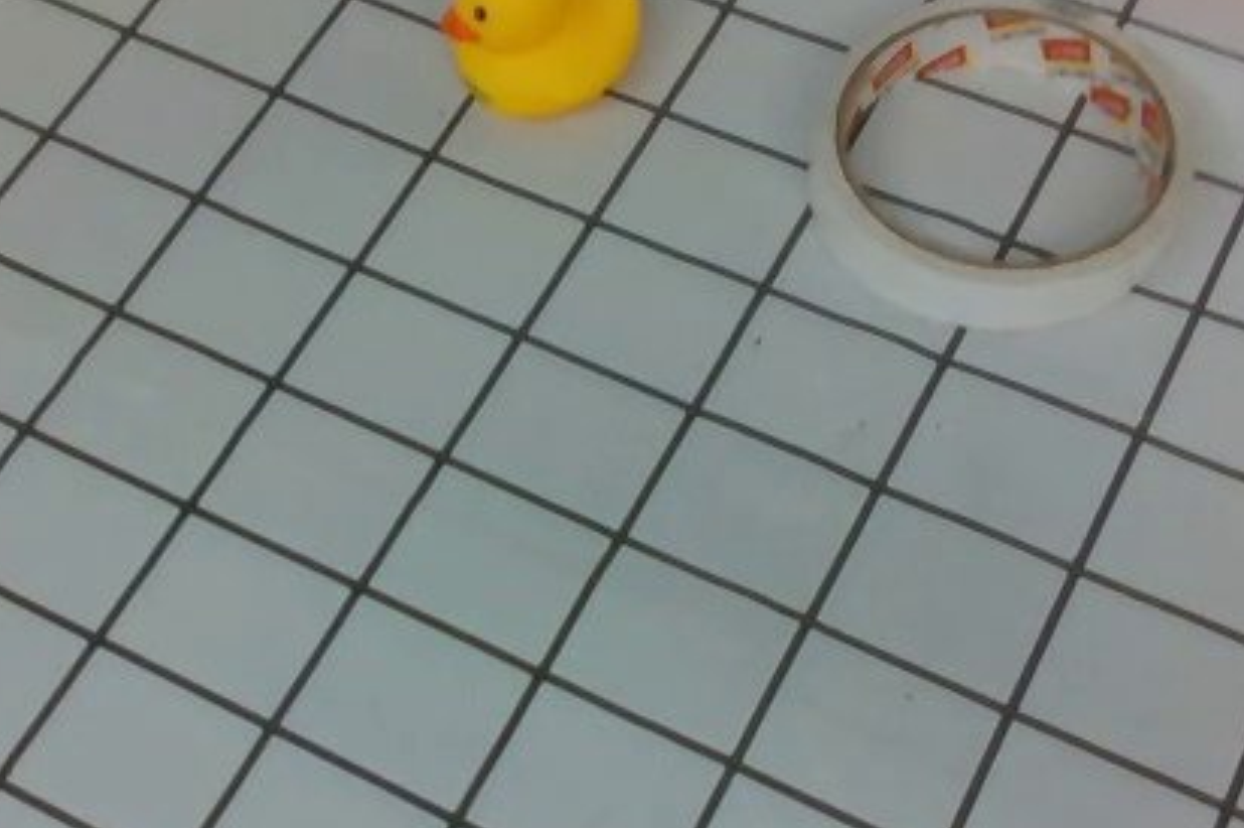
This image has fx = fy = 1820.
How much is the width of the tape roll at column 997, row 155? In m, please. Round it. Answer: ~0.09m
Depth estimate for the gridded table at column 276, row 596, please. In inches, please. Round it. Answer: ~17in
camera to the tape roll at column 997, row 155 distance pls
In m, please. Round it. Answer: ~0.48m
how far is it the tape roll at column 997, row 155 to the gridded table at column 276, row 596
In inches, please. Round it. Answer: ~9in
